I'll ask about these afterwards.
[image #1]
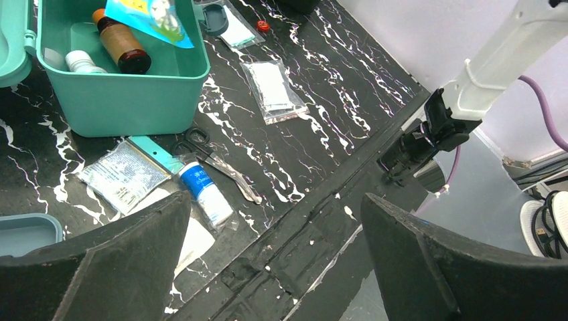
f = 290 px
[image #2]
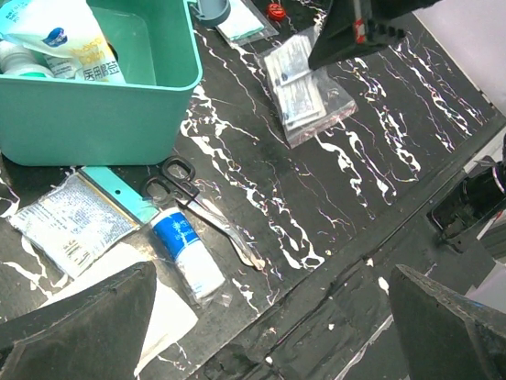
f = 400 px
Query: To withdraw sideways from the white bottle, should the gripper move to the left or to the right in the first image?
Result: Right.
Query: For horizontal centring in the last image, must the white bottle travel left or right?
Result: Right.
